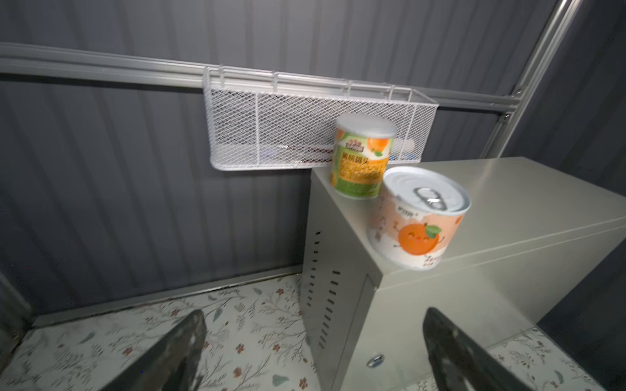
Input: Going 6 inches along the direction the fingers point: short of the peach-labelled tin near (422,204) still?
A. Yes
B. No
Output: B. No
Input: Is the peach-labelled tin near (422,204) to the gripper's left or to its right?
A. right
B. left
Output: A. right
